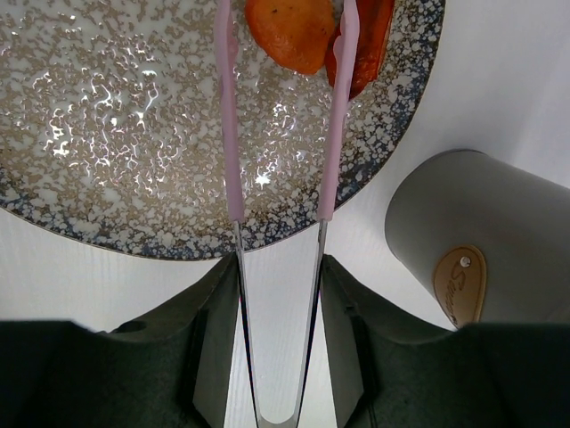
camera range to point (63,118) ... 0.180 metres
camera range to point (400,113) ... 0.210 metres
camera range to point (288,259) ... 0.262 metres
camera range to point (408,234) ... 0.239 metres
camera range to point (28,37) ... 0.162 metres
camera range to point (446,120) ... 0.240 metres
